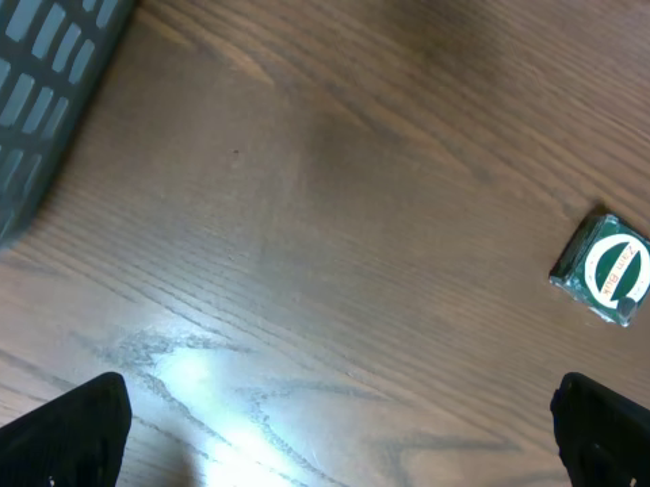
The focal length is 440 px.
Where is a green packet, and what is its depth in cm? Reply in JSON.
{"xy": [608, 265], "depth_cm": 32.6}
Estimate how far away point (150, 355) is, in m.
0.312
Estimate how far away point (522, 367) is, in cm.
34.9
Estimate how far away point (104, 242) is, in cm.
30.5
